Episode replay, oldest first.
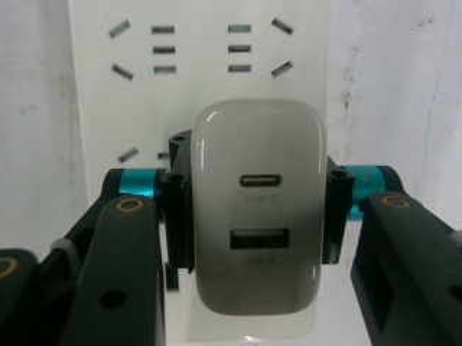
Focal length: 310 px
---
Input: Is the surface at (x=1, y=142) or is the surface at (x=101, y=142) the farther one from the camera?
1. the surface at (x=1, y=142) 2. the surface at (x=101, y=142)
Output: 1
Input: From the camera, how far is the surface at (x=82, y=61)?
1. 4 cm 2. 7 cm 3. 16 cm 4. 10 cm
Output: 4
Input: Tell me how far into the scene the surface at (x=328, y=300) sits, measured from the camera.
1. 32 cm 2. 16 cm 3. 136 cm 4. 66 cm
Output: 2
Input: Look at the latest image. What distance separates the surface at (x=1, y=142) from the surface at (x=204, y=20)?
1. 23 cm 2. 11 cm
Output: 2
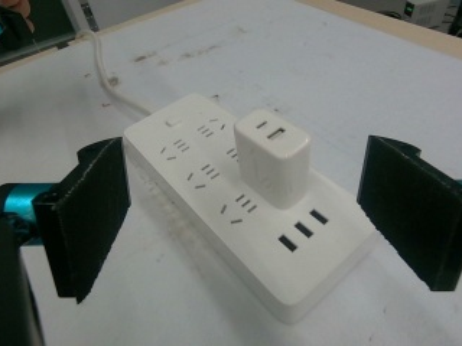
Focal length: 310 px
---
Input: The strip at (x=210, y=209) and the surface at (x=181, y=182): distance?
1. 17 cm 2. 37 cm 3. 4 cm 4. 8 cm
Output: 3
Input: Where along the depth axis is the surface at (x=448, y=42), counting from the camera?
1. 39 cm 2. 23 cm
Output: 1
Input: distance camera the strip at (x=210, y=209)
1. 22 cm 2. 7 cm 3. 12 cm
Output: 1
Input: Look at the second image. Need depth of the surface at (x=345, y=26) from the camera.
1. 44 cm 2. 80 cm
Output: 1
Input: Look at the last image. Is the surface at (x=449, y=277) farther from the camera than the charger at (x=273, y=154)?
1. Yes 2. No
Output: 2
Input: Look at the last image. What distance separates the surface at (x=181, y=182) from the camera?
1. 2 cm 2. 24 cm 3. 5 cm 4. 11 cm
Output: 2
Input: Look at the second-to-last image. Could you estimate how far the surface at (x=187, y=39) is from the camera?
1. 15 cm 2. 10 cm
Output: 2
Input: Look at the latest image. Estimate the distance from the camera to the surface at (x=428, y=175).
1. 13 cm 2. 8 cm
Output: 2
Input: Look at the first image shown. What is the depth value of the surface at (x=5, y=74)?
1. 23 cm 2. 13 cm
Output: 2
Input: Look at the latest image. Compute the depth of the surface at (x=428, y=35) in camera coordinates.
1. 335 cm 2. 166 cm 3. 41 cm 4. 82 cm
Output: 3
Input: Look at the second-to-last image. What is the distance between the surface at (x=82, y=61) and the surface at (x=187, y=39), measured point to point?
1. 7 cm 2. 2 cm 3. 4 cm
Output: 3
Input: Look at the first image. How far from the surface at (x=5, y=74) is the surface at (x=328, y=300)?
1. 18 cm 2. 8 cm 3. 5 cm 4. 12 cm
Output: 1
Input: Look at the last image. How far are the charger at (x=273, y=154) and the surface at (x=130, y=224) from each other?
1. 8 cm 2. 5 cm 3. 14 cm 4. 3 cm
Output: 3
